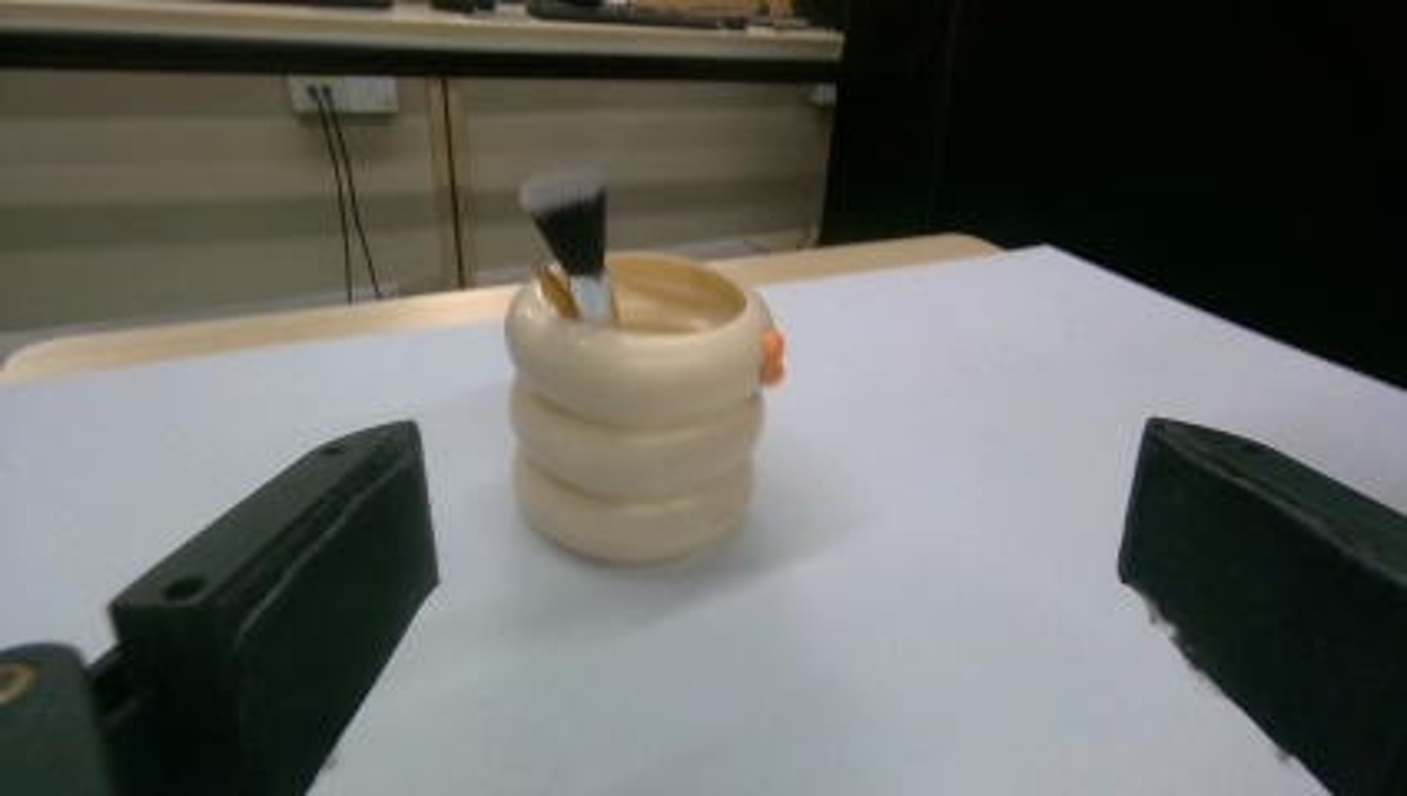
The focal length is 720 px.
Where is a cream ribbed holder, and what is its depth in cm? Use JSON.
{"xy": [638, 393], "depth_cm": 23.8}
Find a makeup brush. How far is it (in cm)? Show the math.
Location: (565, 194)
Endpoints: (561, 170), (572, 296)
Size in the image = √((572 − 561)² + (296 − 170)²) = 126 px
Physical size ≈ 3.9 cm
Depth = focal length × physical size ÷ size in the image = 720 × 3.9 ÷ 126 = 22.3 cm
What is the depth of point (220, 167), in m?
1.20
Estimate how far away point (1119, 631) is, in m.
0.28
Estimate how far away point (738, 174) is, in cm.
178.6
